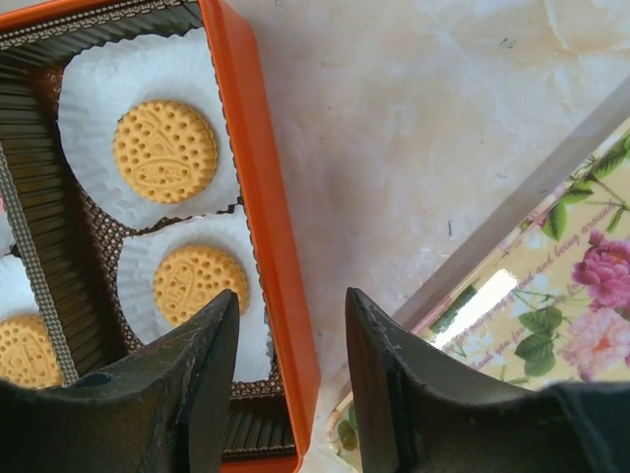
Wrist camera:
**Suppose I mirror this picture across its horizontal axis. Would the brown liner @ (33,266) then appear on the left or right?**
Left.

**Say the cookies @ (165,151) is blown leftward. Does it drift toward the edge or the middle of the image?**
The edge.

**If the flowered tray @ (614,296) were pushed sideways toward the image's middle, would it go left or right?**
Left.

